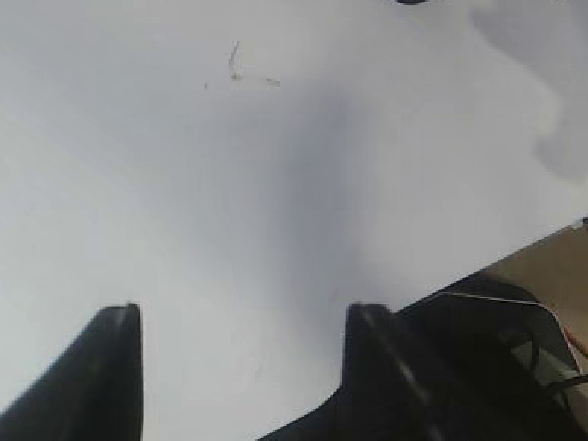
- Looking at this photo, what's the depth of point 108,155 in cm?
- 37.4 cm
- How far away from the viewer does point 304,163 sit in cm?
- 38.9 cm
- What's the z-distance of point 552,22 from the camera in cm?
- 41.6 cm
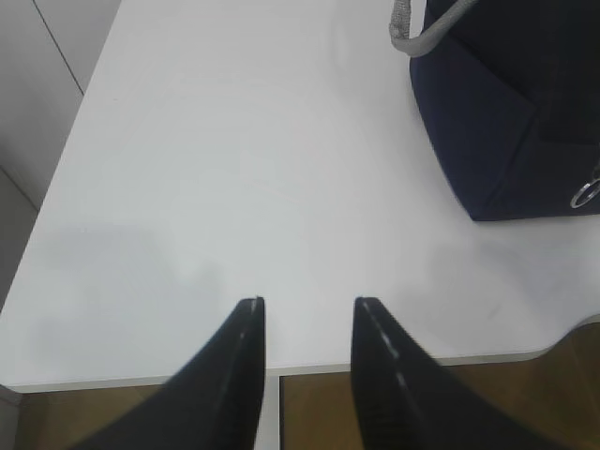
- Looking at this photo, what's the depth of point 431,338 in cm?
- 33.9 cm
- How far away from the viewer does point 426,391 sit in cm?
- 7.6 cm
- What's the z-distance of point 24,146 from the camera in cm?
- 83.4 cm
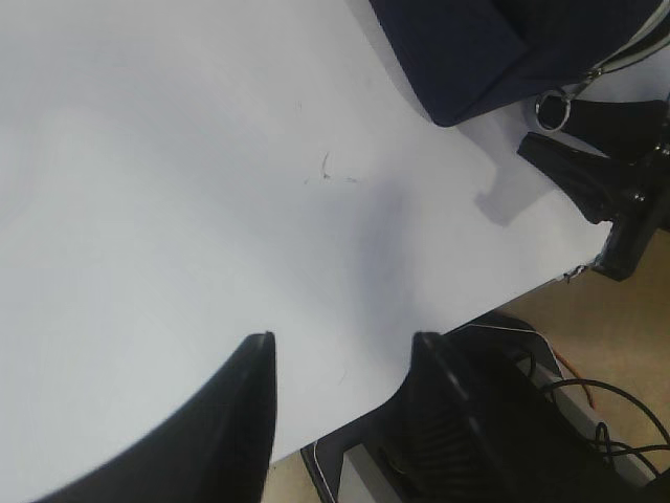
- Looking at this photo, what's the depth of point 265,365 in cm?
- 10.2 cm
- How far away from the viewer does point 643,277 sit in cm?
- 130.3 cm
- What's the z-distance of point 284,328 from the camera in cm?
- 38.1 cm
